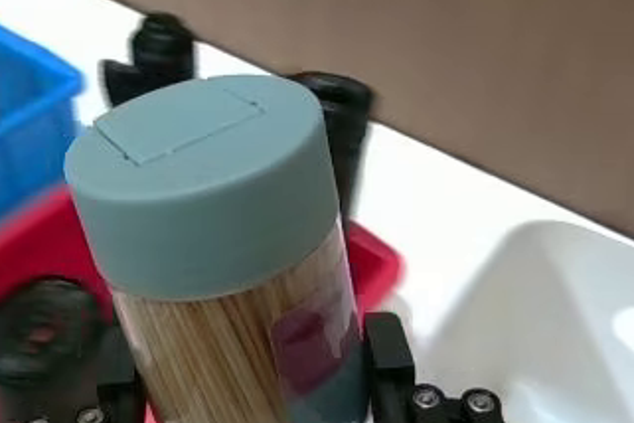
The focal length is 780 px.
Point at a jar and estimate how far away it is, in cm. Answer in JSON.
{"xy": [202, 184], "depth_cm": 11.8}
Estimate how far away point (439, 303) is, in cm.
46.6
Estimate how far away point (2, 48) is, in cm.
56.1
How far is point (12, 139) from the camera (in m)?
0.50
